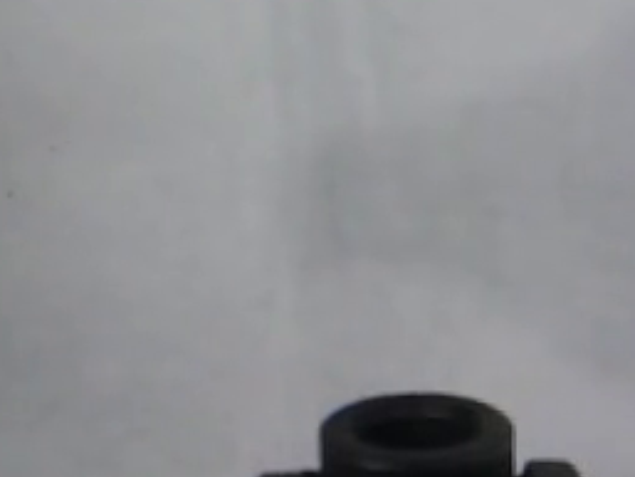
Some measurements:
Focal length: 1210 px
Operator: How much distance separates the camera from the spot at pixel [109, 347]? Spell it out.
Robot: twenty-one centimetres
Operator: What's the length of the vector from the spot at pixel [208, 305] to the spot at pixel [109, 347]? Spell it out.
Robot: two centimetres
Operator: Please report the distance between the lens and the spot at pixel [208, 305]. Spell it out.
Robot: twenty-one centimetres
